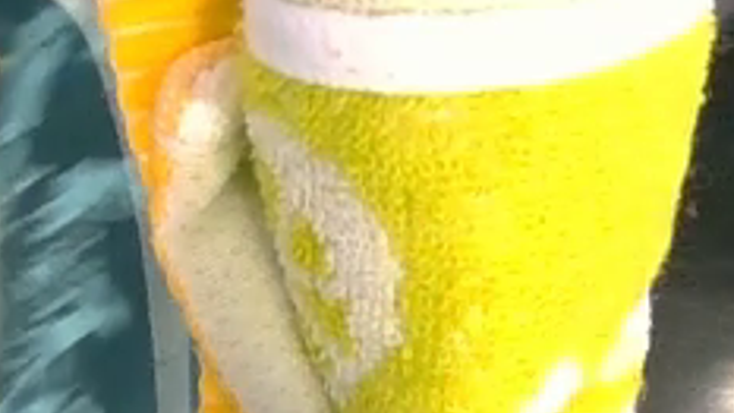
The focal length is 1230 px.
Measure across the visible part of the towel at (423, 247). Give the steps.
Physical size ≈ 5.1 cm
Endpoints: (159, 247), (666, 247)
Apparent size = 666 - 159 = 507 px
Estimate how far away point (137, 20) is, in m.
0.125
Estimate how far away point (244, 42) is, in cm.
11.4
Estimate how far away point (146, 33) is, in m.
0.124
